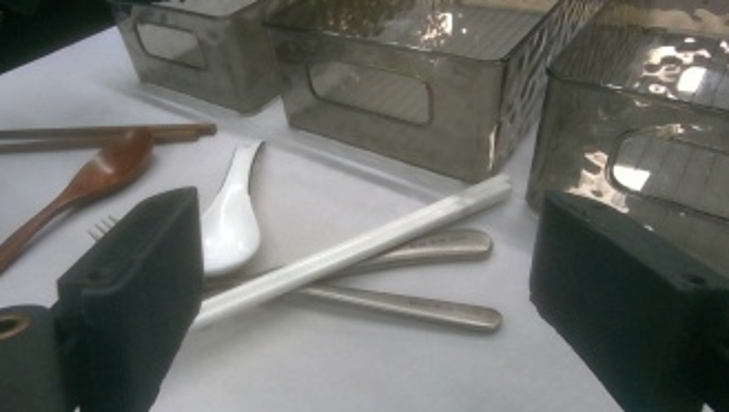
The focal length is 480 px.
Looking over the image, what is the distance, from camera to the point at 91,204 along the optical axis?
0.950 feet

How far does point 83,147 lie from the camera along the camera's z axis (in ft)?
1.123

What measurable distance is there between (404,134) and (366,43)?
0.056 m

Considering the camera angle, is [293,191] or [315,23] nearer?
[293,191]

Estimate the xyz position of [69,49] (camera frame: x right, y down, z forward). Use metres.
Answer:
(-0.324, -0.172, 0.494)

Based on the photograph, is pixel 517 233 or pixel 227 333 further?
pixel 517 233

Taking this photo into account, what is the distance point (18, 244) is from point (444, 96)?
24.7cm

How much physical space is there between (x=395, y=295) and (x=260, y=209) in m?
0.102

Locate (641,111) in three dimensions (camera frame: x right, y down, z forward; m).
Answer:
(0.104, -0.036, 0.190)

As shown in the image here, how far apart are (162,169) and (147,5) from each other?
0.133 metres

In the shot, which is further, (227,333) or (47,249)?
(47,249)

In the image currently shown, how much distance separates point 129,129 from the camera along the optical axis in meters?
0.320

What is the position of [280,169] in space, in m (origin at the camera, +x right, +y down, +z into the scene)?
(-0.054, -0.023, 0.303)

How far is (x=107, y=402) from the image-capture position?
66 millimetres

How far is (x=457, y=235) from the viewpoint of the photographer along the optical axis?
24.3 cm

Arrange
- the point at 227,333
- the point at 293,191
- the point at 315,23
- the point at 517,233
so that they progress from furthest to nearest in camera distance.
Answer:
1. the point at 315,23
2. the point at 293,191
3. the point at 517,233
4. the point at 227,333

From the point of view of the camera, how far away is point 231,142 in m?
0.331

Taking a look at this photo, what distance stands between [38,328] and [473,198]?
0.221 m

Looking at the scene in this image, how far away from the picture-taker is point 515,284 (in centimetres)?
22.5

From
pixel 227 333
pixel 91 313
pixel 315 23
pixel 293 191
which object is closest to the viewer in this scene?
pixel 91 313

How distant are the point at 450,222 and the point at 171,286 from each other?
189mm

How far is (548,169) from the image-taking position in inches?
9.16

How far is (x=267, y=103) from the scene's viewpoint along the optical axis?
1.186ft
